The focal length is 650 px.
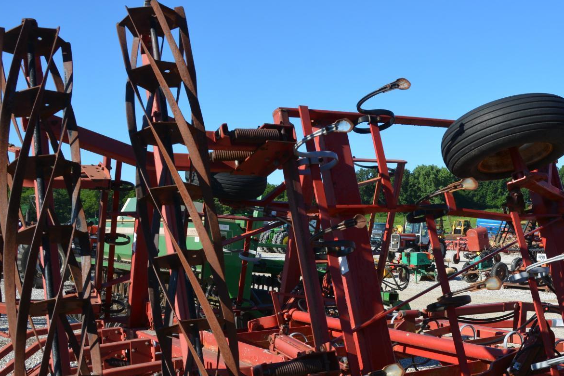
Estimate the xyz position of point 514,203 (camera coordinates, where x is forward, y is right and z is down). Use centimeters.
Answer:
(438, 162, 11)

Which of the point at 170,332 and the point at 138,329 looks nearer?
the point at 170,332

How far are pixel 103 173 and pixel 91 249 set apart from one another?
5.47ft

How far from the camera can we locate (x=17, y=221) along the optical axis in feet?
9.09

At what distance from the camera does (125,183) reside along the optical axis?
205 inches

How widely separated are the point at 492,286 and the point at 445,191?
72 centimetres

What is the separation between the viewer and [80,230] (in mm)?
3153

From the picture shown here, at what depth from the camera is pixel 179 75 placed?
3128 millimetres

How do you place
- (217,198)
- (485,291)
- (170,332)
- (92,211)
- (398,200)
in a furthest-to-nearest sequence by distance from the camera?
1. (92,211)
2. (485,291)
3. (217,198)
4. (398,200)
5. (170,332)

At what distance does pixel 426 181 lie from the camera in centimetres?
6499

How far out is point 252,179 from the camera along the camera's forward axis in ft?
19.0

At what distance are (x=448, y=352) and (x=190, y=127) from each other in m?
3.04

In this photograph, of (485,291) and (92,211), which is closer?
(485,291)

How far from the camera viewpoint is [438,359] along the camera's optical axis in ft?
17.6

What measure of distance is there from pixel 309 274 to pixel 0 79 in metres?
1.67

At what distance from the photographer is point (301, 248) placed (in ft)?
11.2

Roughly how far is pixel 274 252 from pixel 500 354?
984 centimetres

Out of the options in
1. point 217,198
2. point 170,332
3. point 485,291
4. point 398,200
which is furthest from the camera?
point 485,291

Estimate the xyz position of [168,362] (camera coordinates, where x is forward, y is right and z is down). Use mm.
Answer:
(2962, -505, 789)

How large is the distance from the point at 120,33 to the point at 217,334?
148 centimetres

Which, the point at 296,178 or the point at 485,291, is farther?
the point at 485,291

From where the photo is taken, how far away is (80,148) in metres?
3.33

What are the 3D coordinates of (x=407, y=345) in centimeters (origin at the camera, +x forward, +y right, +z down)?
(545, 108, 136)
